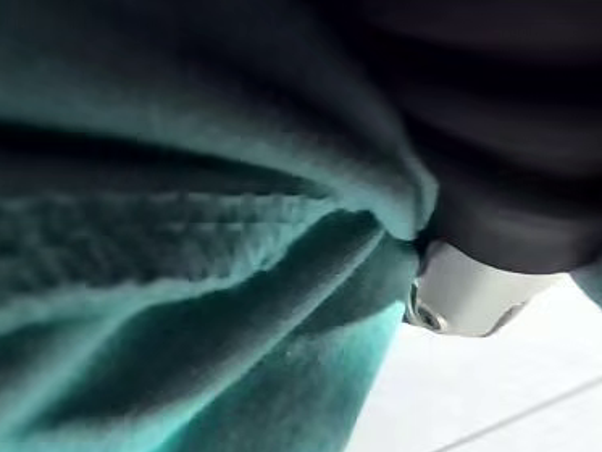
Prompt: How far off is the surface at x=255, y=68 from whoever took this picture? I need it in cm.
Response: 6.8 cm.

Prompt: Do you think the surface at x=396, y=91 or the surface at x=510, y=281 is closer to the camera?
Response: The surface at x=396, y=91.

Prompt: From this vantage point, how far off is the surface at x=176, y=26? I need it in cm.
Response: 6.0 cm.

